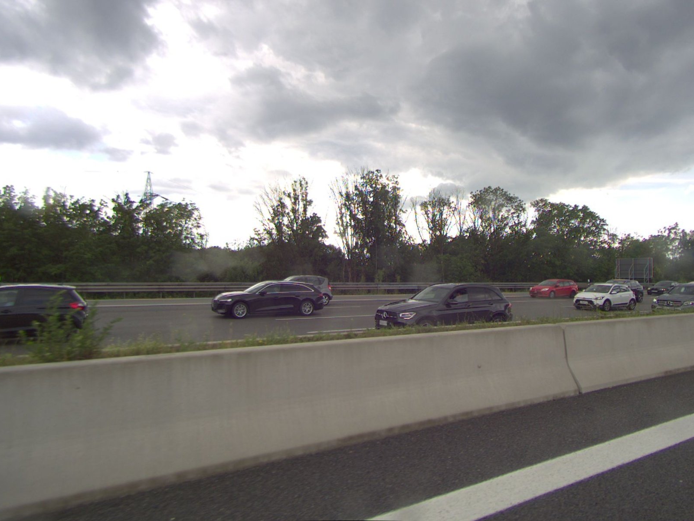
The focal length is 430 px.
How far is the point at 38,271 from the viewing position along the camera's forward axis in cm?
4863

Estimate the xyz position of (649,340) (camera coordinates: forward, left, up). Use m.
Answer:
(6.36, -4.57, -1.15)

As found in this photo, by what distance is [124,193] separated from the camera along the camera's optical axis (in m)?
56.8

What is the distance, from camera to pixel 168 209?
63176 mm

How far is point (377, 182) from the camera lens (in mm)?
67167

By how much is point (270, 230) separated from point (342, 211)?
42.6 feet

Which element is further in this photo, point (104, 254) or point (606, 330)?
point (104, 254)

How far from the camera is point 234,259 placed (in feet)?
192

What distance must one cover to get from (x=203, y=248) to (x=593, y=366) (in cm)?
7648

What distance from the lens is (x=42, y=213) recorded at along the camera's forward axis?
168 ft

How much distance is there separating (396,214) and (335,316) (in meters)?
64.2

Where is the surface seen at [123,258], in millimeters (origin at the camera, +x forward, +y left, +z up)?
(56884, 29553, 230)

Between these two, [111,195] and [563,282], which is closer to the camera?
[563,282]

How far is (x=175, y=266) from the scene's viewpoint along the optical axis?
58.9m

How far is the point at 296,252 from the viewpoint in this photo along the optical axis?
77127 millimetres

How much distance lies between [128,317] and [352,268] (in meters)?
52.5

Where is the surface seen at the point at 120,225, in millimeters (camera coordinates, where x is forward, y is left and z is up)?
(56836, 29852, 4364)

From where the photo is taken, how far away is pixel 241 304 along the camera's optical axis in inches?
674

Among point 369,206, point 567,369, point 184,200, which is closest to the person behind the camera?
point 567,369

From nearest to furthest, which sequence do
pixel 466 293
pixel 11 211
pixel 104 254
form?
pixel 466 293 → pixel 11 211 → pixel 104 254

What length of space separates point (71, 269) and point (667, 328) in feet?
191

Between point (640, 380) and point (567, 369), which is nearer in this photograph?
point (567, 369)

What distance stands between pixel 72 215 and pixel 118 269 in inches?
618
